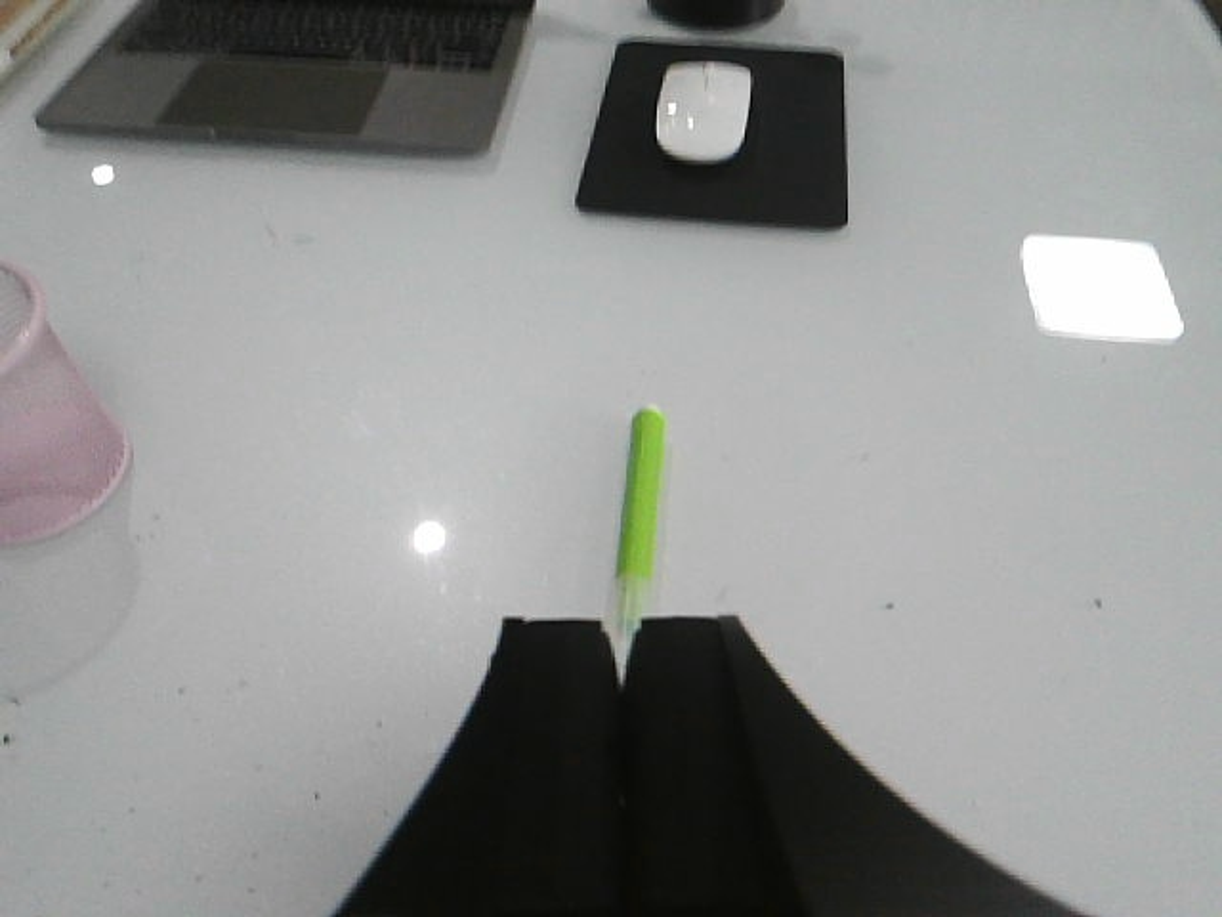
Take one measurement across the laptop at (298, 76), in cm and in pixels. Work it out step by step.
Real span ≈ 30.0 cm
Opposite edges: (71, 76), (510, 76)
Apparent span = 510 − 71 = 439 px
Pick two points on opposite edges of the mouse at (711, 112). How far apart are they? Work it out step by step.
Real span ≈ 5.8 cm
Opposite edges: (656, 108), (748, 116)
Apparent span = √((748 − 656)² + (116 − 108)²) = 92 px
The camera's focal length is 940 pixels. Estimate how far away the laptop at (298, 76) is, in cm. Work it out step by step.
Depth = focal length × real span / apparent span = 940 × 30.0 / 439 = 64.2 cm
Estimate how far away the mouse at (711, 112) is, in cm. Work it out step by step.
Depth = focal length × real span / apparent span = 940 × 5.8 / 92 = 59.3 cm
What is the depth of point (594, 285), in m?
0.529
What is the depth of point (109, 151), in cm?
60.8
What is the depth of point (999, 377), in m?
0.484
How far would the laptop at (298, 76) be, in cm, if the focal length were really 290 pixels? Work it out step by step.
Depth = focal length × real span / apparent span = 290 × 30.0 / 439 = 19.8 cm
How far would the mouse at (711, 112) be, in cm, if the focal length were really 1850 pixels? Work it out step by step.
Depth = focal length × real span / apparent span = 1850 × 5.8 / 92 = 116.6 cm
